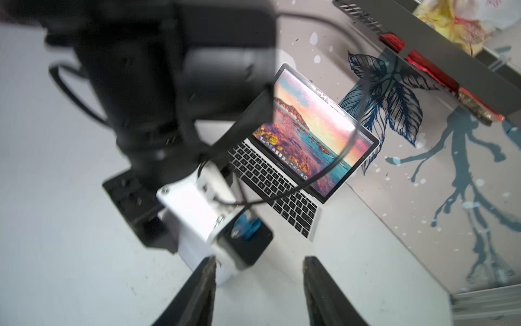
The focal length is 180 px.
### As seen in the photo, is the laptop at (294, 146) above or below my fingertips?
above

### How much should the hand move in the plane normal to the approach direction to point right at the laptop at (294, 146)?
right: 8.5 cm and down: 9.6 cm

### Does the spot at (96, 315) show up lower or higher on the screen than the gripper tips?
lower

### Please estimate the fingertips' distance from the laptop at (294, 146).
roughly 41.0 cm

